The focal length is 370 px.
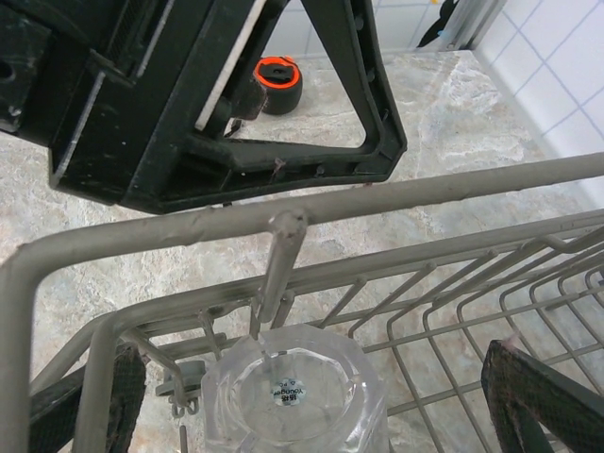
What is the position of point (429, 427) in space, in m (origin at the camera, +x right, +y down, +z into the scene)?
(0.090, 0.145, 0.265)

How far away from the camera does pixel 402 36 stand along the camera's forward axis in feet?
1.712

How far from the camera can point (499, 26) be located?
0.496m

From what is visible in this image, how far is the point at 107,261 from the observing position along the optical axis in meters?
0.282

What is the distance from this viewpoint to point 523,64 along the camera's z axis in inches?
18.73

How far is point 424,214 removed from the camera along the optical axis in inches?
14.01

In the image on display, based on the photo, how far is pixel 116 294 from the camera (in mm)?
272

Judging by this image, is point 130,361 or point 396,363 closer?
point 130,361

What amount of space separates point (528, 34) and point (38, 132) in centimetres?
56.2

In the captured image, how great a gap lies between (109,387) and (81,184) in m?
0.044

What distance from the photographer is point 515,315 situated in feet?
1.051

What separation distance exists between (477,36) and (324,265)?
0.566m

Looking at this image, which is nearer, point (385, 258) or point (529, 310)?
point (385, 258)

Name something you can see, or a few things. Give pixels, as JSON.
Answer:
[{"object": "clear glass", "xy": [293, 396]}]

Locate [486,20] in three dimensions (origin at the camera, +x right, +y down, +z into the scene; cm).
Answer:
(24.8, -28.4, 50.1)

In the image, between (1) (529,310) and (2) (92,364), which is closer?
(2) (92,364)

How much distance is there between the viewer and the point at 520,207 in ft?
1.253

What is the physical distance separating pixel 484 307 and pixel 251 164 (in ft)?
1.008
